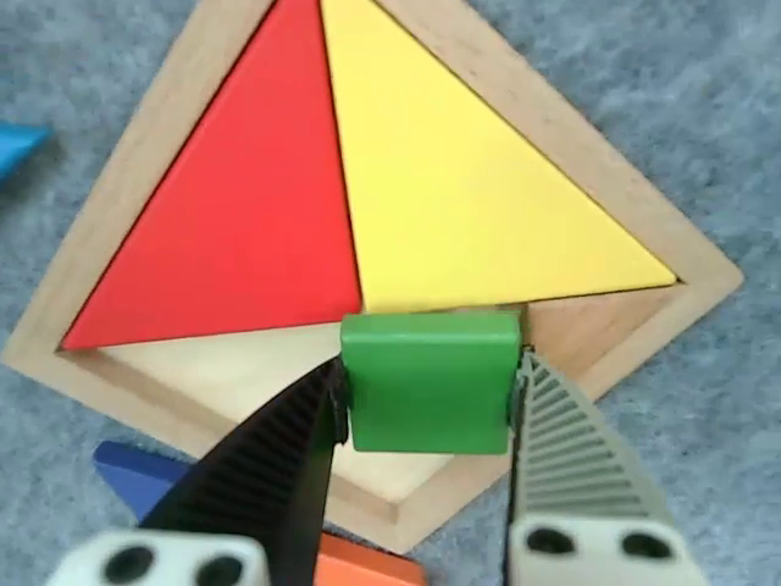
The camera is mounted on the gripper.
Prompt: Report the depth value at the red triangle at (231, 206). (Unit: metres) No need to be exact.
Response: Roughly 0.11 metres

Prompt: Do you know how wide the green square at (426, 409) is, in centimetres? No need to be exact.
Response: Roughly 4 centimetres

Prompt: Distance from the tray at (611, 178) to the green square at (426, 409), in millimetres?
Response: Roughly 62 millimetres

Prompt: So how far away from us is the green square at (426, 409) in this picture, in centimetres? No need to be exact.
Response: Roughly 13 centimetres

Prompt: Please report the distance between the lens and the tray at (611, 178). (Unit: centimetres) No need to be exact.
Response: Roughly 11 centimetres

